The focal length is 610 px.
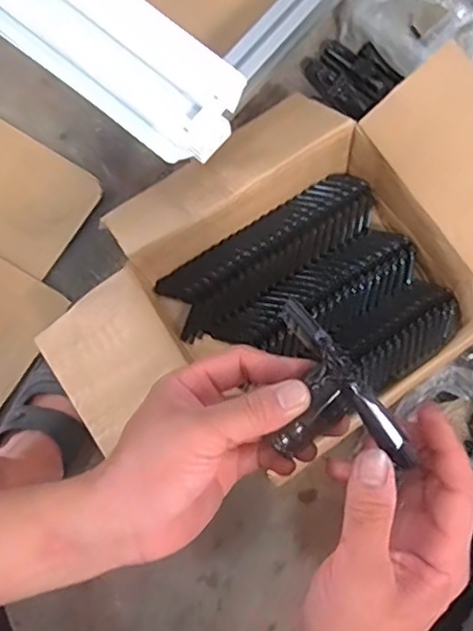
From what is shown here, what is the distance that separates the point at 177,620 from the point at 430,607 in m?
0.51

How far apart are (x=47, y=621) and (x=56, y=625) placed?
0.040ft

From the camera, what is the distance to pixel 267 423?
33.4 cm

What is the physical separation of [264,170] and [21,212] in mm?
353

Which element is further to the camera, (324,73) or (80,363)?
(324,73)

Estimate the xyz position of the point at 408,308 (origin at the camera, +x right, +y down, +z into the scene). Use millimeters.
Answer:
(217, -9, 746)

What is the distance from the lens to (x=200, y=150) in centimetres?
67.2

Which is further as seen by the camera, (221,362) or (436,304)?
(436,304)

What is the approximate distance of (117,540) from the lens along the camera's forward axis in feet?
1.06

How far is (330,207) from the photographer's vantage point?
2.582 feet

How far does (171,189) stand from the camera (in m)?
0.77

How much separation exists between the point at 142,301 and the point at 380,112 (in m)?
0.35

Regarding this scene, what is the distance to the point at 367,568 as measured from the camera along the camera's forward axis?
0.954 feet

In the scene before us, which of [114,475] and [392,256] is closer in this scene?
[114,475]

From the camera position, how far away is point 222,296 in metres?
0.77

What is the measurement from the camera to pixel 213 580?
0.73m

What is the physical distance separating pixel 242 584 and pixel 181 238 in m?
0.42

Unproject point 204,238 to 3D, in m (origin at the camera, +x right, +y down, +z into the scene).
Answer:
(-0.038, -0.095, 0.768)

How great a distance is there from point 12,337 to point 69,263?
12.1cm

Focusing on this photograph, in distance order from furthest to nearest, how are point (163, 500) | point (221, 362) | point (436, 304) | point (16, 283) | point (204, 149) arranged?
point (16, 283)
point (436, 304)
point (204, 149)
point (221, 362)
point (163, 500)

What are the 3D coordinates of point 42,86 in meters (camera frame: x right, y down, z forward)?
(-0.270, -0.322, 0.901)

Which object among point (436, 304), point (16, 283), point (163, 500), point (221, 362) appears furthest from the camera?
point (16, 283)

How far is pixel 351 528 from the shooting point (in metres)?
0.30
